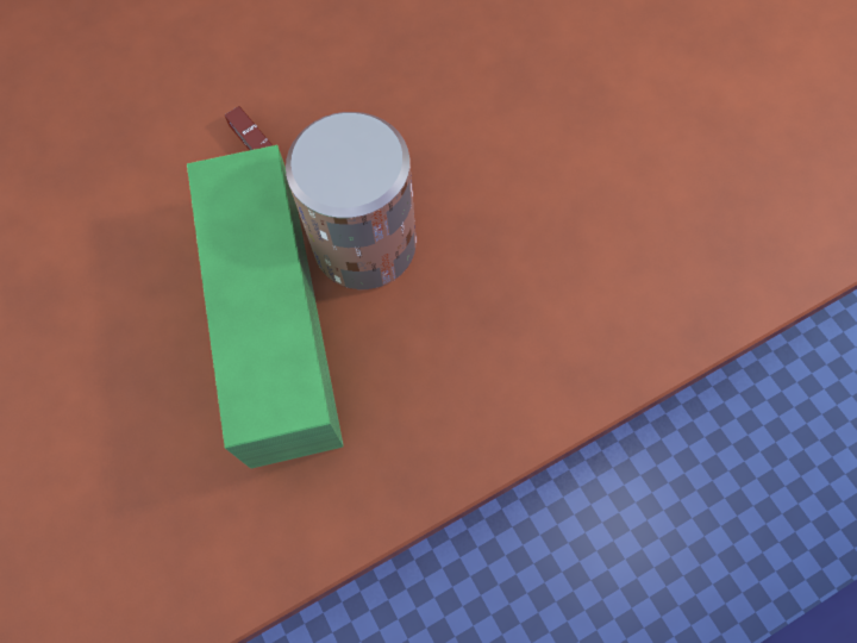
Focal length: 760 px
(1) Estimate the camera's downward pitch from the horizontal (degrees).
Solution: 68
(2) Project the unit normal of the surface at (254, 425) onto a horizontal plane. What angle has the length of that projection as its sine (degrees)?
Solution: 0
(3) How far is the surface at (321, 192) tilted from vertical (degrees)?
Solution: 90
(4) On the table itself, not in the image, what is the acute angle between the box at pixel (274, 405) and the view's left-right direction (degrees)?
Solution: 77
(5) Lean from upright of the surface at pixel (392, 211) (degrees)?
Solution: 0
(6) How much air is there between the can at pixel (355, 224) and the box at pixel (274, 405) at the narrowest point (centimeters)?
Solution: 0.6
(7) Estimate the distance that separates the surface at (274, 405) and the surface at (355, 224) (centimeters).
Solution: 11.6
